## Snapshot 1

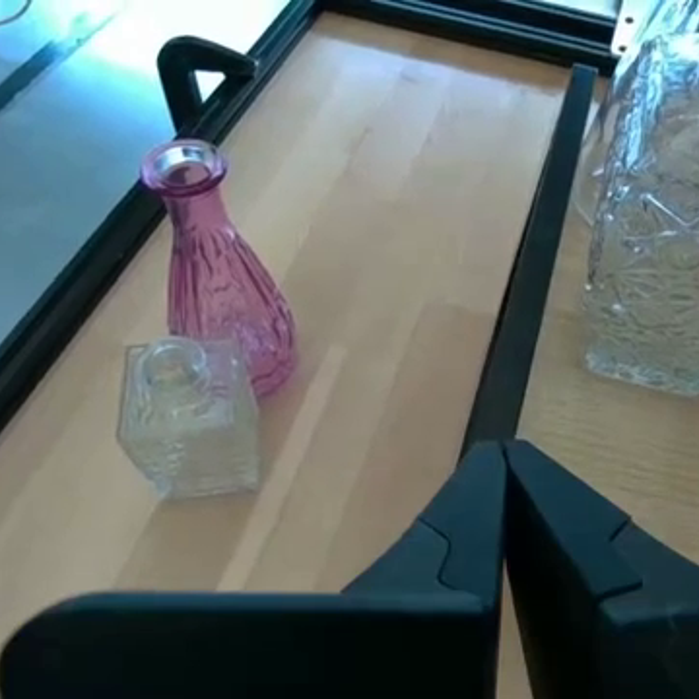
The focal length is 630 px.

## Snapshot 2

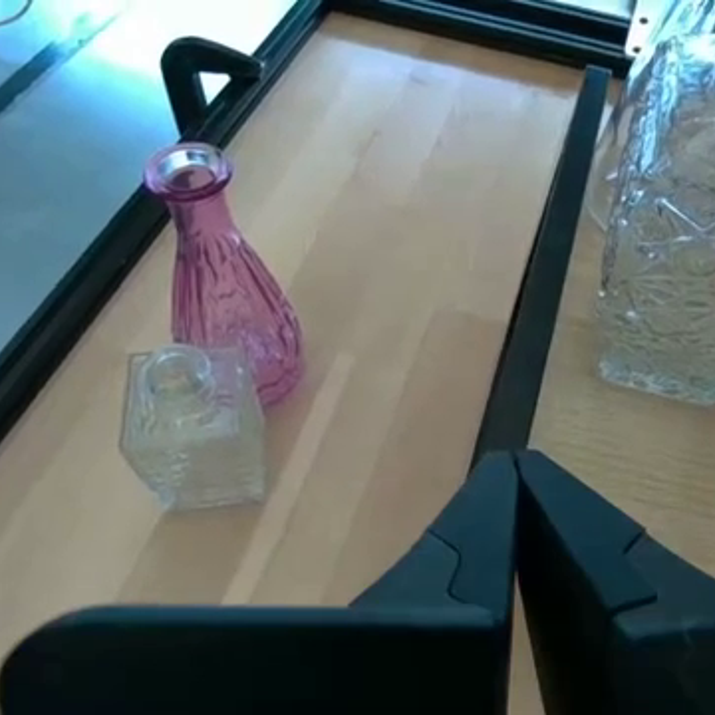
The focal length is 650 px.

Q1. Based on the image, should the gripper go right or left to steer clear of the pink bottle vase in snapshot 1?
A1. Right

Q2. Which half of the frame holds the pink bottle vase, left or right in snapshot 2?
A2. Left

